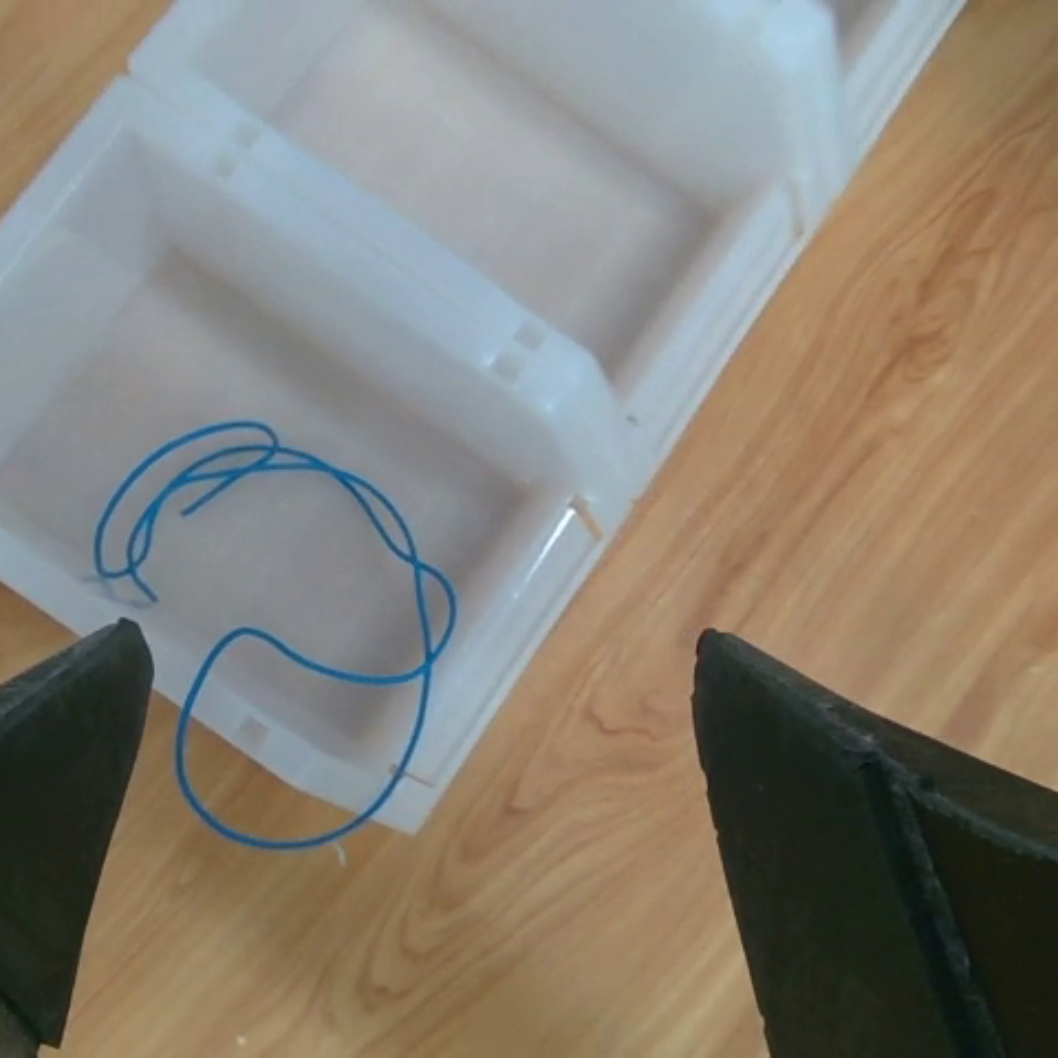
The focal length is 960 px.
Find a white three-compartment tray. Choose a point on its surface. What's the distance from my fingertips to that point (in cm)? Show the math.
Where the fingertips would meet: at (415, 649), depth: about 14.9 cm
White three-compartment tray: at (411, 230), depth: about 24.4 cm
Ahead = object depth - fingertip depth = 24.4 - 14.9 = 9.5 cm
Right of the fingertips: about -0.2 cm
Down from the fingertips: about -9.6 cm
Straight-line distance = sqrt(ahead^2 + right^2 + down^2) = sqrt(9.5^2 + (-0.2)^2 + (-9.6)^2) = 13.5 cm
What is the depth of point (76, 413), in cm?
30.5
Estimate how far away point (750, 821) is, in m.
0.122
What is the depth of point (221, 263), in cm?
29.4
